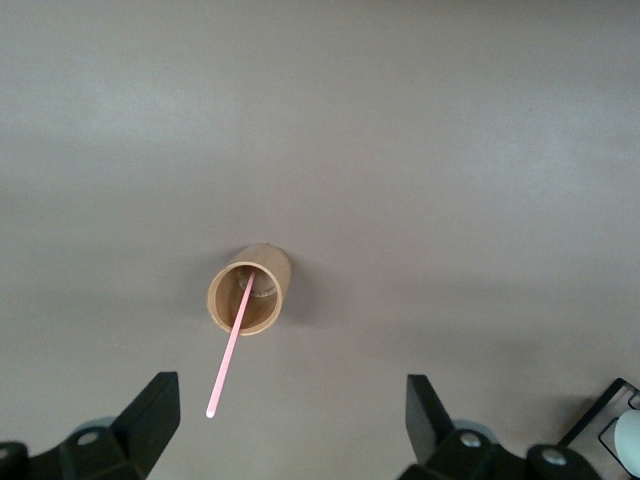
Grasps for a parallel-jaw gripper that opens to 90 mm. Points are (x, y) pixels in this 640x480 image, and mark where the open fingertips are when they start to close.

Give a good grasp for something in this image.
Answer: [[208, 280], [277, 322]]

